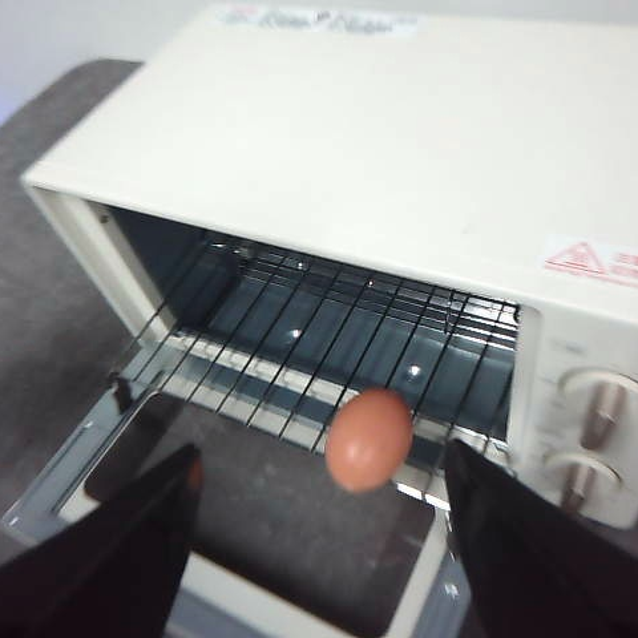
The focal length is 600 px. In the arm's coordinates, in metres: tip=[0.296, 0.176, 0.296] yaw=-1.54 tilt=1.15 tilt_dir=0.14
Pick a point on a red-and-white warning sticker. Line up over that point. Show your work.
Red-and-white warning sticker: at (574, 255)
Where the gripper would land: (380, 589)
Gap right in the image ≈ 0.086 m
Gap up in the image ≈ 0.116 m
Image right, in the arm's axes = (cos(yaw), sin(yaw)) = (cos(-1.54), sin(-1.54)) = (0.031, -1.000)
Image up, in the arm's axes = (-sin(yaw), cos(yaw)) = (1.000, 0.031)
Move = gap right × image right + gap up × image up = 0.086 × (0.031, -1.000) + 0.116 × (1.000, 0.031) = (0.119, -0.082) m
New position = tip + move = (0.296, 0.176) + (0.119, -0.082) = (0.415, 0.094) m
Distance to move = √(0.119² + (-0.082)²) = 0.145 m
Lined up already (within 0.02 m)? 0.145 ≥ 0.02, so no
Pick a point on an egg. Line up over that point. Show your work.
Egg: at (368, 444)
Where the gripper would land: (380, 589)
Gap right in the image ≈ -0.015 m
Gap up in the image ≈ 0.111 m
Image right, in the arm's axes = (cos(yaw), sin(yaw)) = (cos(-1.54), sin(-1.54)) = (0.031, -1.000)
Image up, in the arm's axes = (-sin(yaw), cos(yaw)) = (1.000, 0.031)
Move = gap right × image right + gap up × image up = -0.015 × (0.031, -1.000) + 0.111 × (1.000, 0.031) = (0.111, 0.018) m
New position = tip + move = (0.296, 0.176) + (0.111, 0.018) = (0.407, 0.194) m
Distance to move = √(0.111² + 0.018²) = 0.112 m
Lined up already (within 0.02 m)? 0.112 ≥ 0.02, so no
